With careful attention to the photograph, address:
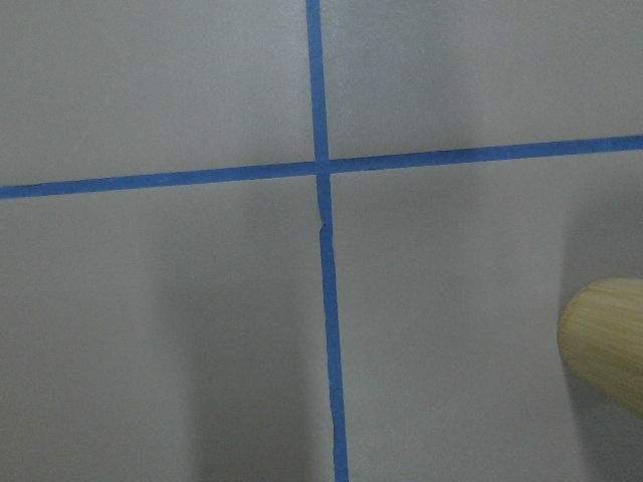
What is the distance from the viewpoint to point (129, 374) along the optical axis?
0.351 meters

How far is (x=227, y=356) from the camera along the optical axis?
34.6 centimetres

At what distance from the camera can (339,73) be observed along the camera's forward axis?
0.343 meters

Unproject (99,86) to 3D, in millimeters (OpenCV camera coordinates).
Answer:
(-171, -117, 356)

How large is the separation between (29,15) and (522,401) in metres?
0.473

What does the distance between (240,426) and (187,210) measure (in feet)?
0.544

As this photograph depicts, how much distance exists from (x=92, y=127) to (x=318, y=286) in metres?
0.212

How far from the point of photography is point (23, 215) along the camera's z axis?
1.178ft

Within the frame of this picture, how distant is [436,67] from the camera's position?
33.8 cm

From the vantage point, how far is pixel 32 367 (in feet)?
1.171

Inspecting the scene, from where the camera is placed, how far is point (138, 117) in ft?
1.160

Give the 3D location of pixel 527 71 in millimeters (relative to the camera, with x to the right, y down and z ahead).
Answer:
(147, -121, 334)

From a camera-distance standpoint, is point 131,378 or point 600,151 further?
point 131,378

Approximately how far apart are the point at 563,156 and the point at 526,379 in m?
0.161

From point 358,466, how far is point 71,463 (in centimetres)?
21.8

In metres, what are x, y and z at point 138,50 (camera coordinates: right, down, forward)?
(-0.141, -0.144, 0.354)

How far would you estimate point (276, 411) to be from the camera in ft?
1.125

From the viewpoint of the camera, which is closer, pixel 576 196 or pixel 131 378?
pixel 576 196

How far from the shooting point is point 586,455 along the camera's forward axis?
1.072 ft

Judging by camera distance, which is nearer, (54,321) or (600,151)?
(600,151)

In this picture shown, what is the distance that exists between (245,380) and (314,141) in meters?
0.185
